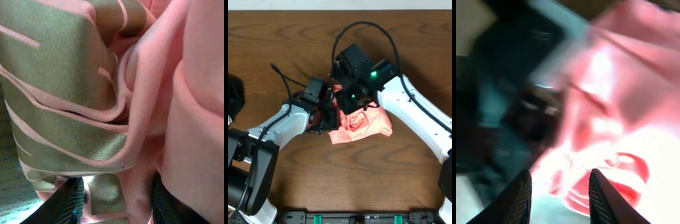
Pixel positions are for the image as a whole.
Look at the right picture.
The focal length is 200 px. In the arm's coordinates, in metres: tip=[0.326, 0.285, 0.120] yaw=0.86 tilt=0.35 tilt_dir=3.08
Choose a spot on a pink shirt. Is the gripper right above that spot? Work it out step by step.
Pink shirt: pixel (662, 124)
Where the gripper would land: (586, 126)
Error right in the picture ≈ 0.074 m
Error up in the picture ≈ 0.006 m
Picture right, in the arm's axes = (cos(yaw), sin(yaw)) = (cos(0.86), sin(0.86)) = (0.652, 0.758)
Picture up, in the arm's axes = (-sin(yaw), cos(yaw)) = (-0.758, 0.652)
Move = error right * picture right + error up * picture up = 0.074 * (0.652, 0.758) + 0.006 * (-0.758, 0.652) = (0.044, 0.060) m
New position = tip + move = (0.326, 0.285) + (0.044, 0.060) = (0.370, 0.345) m
Distance to move = sqrt(0.044^2 + 0.060^2) = 0.074 m
Lined up (within 0.02 m)? 0.074 >= 0.02, so no
